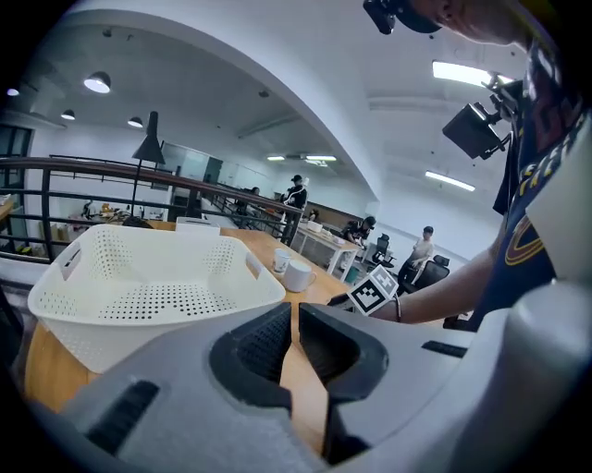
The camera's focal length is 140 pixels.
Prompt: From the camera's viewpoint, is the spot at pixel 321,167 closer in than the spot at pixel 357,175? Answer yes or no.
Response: no

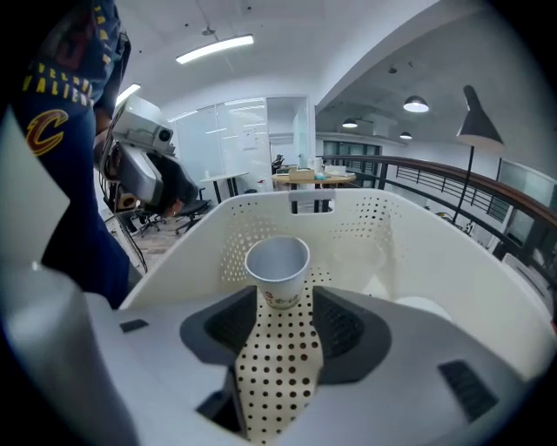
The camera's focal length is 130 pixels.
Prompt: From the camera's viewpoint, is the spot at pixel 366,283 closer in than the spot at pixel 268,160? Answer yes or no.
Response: yes

